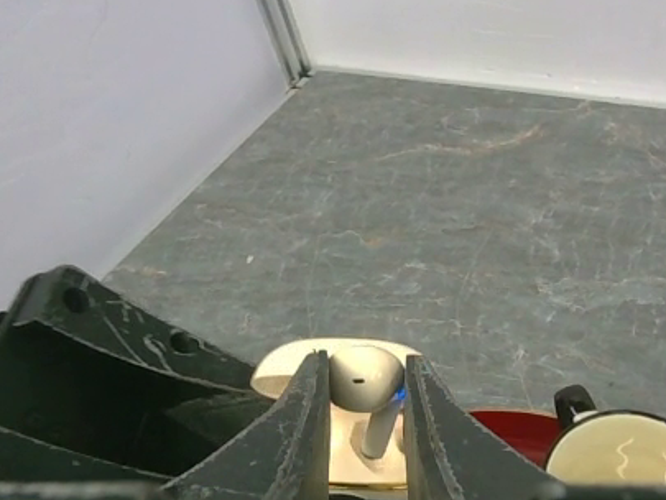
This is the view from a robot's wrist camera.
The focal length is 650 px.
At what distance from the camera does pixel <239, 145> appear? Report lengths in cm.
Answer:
81.0 centimeters, roughly.
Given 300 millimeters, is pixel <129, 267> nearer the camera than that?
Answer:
no
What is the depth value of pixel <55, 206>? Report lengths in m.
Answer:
Roughly 0.724 meters from the viewpoint.
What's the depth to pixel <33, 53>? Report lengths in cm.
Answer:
The depth is 67.2 centimeters.
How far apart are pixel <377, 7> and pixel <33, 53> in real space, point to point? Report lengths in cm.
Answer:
roughly 39.2 centimeters
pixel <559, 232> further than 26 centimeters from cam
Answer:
yes
